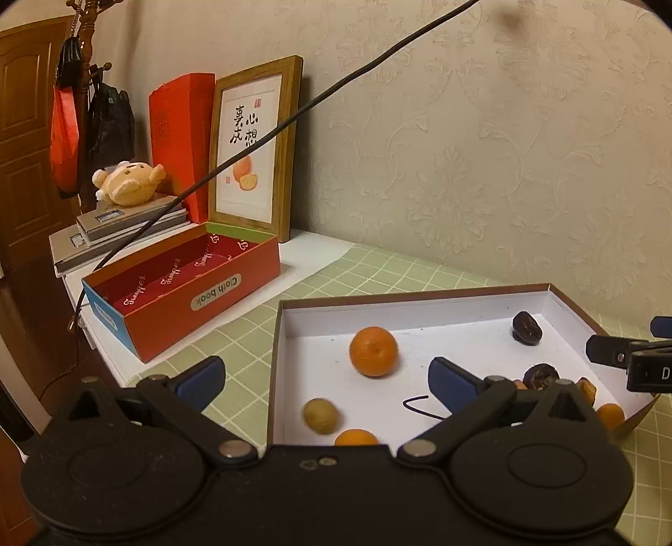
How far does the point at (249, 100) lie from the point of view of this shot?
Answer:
Maybe 531mm.
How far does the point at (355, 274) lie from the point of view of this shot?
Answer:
Maybe 452mm.
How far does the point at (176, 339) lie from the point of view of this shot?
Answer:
Maybe 316mm.
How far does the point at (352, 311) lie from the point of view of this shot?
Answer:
Maybe 316mm.
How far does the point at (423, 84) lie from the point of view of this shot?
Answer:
Maybe 386mm.
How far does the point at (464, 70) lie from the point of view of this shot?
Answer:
Maybe 340mm.
